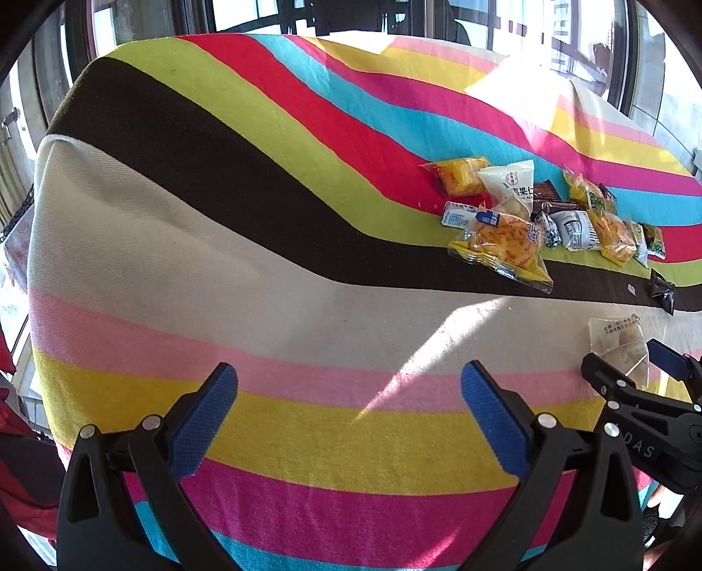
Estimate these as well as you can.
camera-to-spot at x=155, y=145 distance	3.1 in
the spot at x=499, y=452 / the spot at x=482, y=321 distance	4.2 in
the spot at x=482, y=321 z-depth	6.3 in
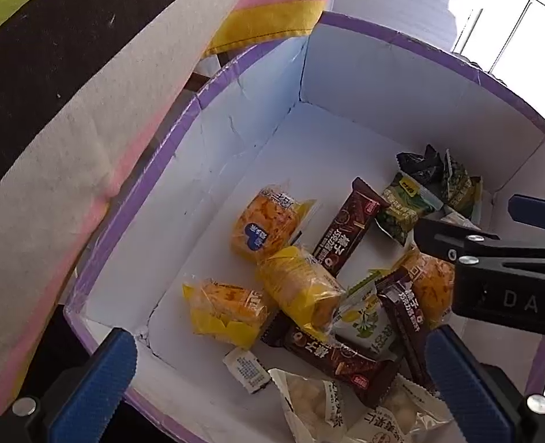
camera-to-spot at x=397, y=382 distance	8.9 in
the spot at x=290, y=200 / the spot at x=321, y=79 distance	5.5 in
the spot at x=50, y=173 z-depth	4.1 in
